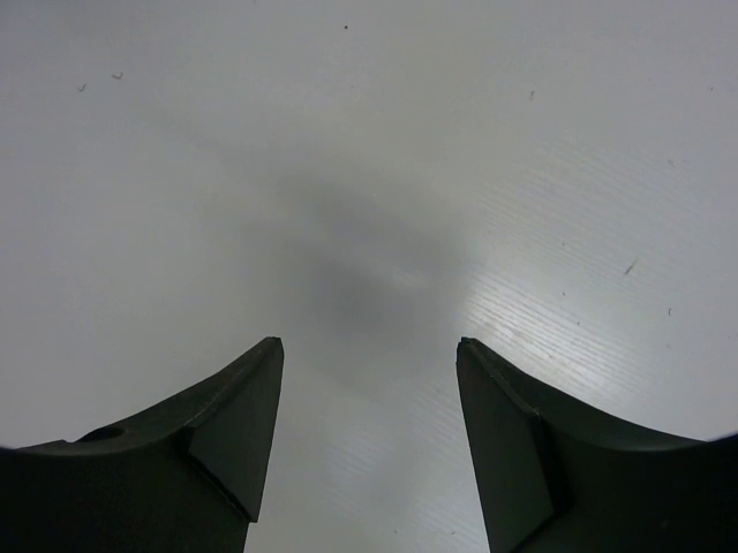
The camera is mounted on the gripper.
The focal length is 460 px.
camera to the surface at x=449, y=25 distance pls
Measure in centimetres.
31.2 cm
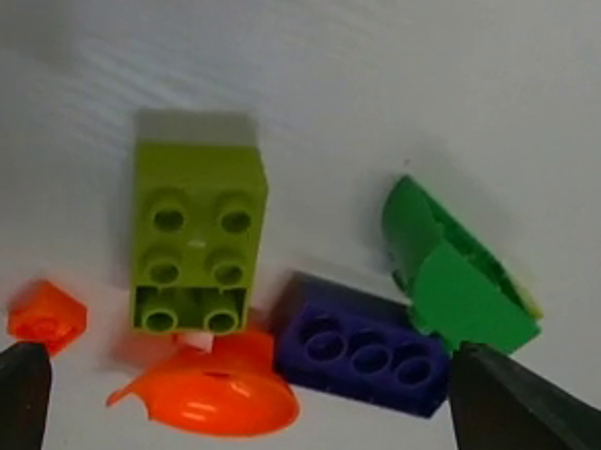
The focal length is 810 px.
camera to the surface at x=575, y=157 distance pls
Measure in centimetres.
22.9 cm
